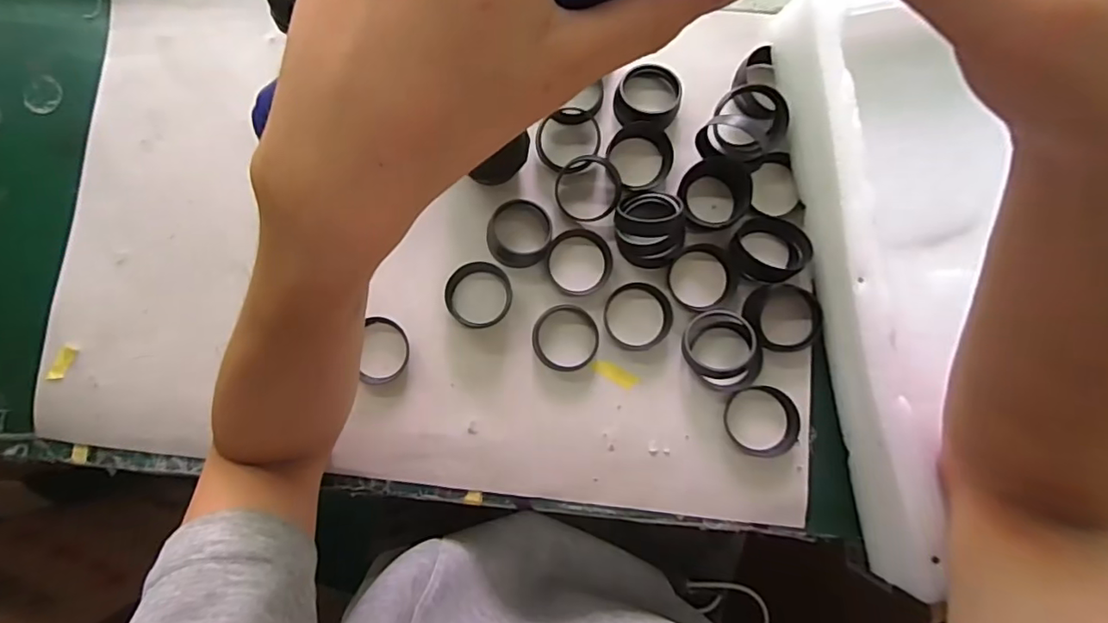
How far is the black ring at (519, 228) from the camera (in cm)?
36.8
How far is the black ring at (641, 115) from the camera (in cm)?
37.3
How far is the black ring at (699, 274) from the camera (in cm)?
36.2
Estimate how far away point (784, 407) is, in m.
0.34
